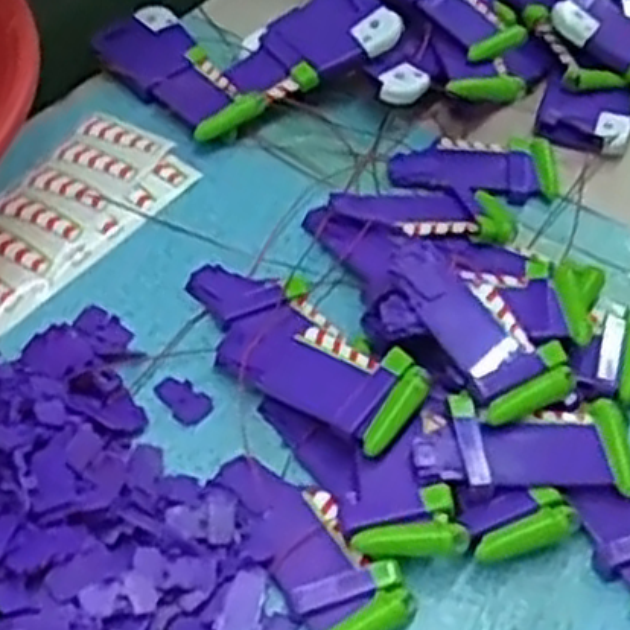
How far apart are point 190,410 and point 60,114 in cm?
21.6

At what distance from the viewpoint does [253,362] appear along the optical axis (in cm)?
48.2

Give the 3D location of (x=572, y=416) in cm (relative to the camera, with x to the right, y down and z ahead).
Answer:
(10.8, 4.2, 47.4)

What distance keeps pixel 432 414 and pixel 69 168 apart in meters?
0.229

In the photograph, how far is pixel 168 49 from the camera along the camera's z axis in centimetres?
62.6

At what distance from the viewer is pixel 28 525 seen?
39.7 centimetres

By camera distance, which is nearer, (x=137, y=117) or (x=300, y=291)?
(x=300, y=291)

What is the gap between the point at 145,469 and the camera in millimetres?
449

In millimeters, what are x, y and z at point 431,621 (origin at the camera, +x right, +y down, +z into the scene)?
(44, 115, 429)

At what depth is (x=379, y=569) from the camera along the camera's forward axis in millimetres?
431

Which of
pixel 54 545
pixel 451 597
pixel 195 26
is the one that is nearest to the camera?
pixel 54 545

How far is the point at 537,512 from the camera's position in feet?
1.460

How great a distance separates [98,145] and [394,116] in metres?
0.163

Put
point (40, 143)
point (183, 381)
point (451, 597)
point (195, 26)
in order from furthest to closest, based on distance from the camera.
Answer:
1. point (195, 26)
2. point (40, 143)
3. point (183, 381)
4. point (451, 597)

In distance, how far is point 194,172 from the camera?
0.575 m

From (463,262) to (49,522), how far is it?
0.746 feet

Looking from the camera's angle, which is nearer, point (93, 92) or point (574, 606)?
point (574, 606)

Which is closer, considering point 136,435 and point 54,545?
point 54,545

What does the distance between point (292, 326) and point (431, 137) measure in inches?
6.75

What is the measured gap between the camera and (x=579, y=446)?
466 millimetres

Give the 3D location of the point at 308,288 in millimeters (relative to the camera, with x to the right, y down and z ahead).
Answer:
(-3, -13, 527)

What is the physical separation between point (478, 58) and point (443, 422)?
24.2cm

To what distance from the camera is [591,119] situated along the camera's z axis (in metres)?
0.633
